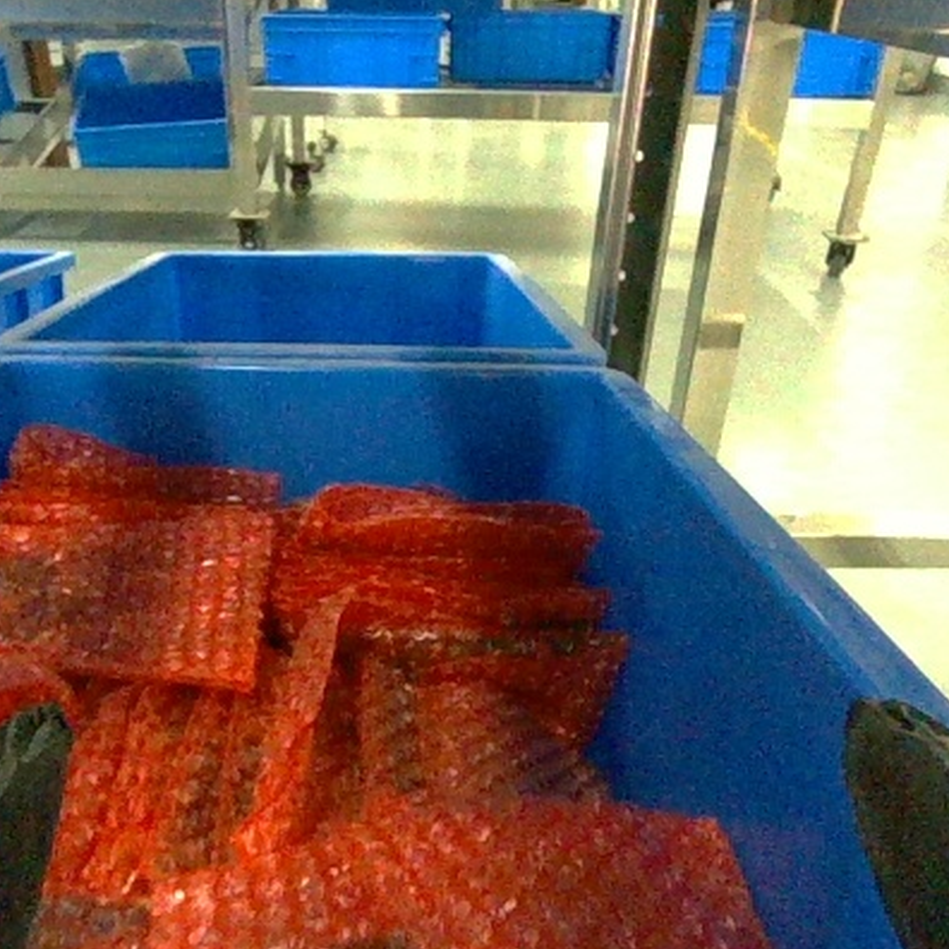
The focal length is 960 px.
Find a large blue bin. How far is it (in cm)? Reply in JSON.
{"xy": [434, 307], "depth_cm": 96.6}
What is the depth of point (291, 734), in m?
0.317
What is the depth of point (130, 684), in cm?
36.0
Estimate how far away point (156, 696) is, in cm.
35.8
